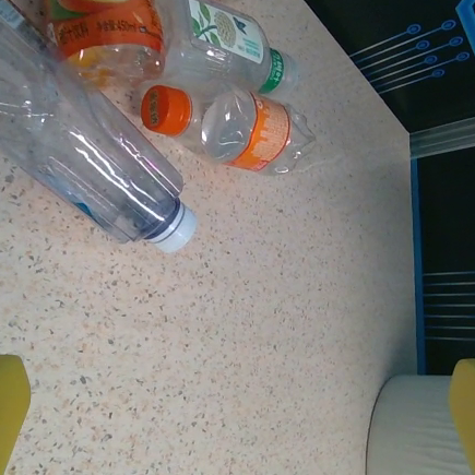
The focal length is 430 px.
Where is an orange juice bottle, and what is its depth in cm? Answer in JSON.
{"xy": [104, 26], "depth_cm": 21.3}
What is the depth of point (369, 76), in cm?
67.2
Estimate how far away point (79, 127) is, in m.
0.204
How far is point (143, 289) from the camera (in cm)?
28.0
